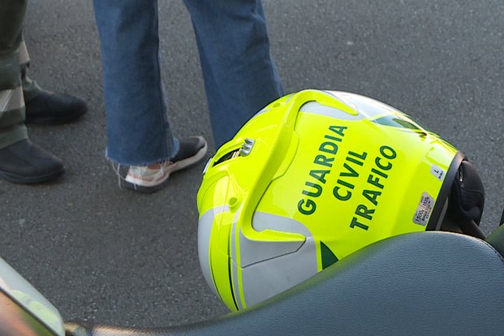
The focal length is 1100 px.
Input: How far off is the white sneaker near x=165, y=168 from the black shoe near x=53, y=109?
A: 0.55m
B: 0.87m
C: 0.34m
D: 1.38m
Output: C
Input: Could you figure out which of the white sneaker and pixel x=465, y=313 is farther away?
A: pixel x=465, y=313
B: the white sneaker
Output: B
Input: How far off is pixel x=75, y=257 from pixel x=430, y=56?
A: 0.96m
B: 1.52m
Output: A
Input: Give the 3D distance separating pixel x=465, y=313 and pixel x=239, y=110.
A: 1.84m
B: 1.01m
C: 0.31m
D: 0.56m
Output: B
Input: What is the distance between the camera and the black shoe near x=53, y=109?
A: 0.93m
B: 2.44m
C: 1.50m
D: 3.96m
Output: B
Input: Is pixel x=430, y=56 at a shallower depth than pixel x=75, y=257?
A: No
B: Yes
Output: A
